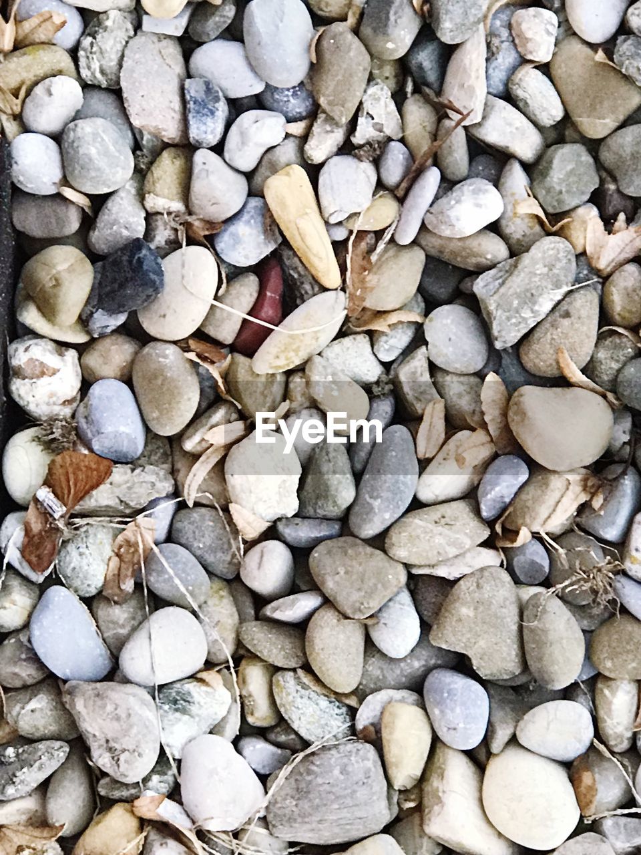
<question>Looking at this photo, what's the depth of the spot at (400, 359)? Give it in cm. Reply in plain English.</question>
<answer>Around 43.0 cm.</answer>
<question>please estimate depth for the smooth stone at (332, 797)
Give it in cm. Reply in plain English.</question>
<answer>40.1 cm from the camera.</answer>
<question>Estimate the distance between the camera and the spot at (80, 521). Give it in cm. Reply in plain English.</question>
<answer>It's about 40.8 cm away.</answer>
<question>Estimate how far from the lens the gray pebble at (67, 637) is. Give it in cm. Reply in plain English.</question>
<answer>40.1 cm from the camera.</answer>
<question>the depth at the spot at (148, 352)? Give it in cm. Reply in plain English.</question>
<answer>About 41.3 cm.</answer>
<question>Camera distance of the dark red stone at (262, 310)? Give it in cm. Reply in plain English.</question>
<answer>The depth is 41.8 cm.</answer>
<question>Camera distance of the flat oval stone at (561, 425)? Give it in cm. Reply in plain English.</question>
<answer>40.7 cm, roughly.</answer>
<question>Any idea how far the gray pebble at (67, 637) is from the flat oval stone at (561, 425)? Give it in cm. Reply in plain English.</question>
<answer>Estimated: 16.9 cm.</answer>
